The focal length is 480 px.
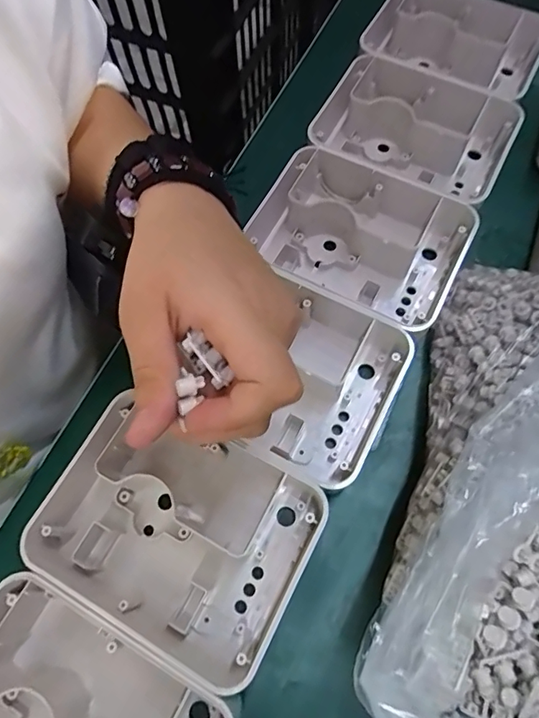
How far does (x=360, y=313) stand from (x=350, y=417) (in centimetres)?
6.2

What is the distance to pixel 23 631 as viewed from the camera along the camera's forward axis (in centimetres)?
25.5

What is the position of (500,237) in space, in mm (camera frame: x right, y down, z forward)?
(165, -87, 336)

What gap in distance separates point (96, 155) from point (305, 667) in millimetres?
296

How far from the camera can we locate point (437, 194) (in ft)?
0.97

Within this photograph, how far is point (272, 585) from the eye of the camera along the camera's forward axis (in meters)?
0.26

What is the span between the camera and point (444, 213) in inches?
12.04

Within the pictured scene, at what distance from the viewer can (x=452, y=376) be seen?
10.14 inches

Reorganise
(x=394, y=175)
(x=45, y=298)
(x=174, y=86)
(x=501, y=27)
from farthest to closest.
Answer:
(x=174, y=86) → (x=501, y=27) → (x=394, y=175) → (x=45, y=298)

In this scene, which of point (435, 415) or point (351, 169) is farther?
point (351, 169)

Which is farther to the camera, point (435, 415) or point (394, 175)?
point (394, 175)

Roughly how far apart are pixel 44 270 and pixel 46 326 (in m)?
0.03

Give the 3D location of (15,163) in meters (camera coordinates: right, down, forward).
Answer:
(-0.107, -0.083, 0.202)

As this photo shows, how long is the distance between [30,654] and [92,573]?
47 mm

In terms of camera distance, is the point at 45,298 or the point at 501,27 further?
the point at 501,27

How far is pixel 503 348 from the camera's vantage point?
237 millimetres

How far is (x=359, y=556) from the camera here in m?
0.26

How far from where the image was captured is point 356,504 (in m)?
0.27

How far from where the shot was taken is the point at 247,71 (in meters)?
0.50

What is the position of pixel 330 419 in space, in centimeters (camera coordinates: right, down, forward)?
(3.6, 3.5, 28.6)

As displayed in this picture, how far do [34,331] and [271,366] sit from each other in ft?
0.45

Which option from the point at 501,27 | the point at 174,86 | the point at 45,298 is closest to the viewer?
the point at 45,298

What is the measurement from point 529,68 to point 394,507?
0.37 m
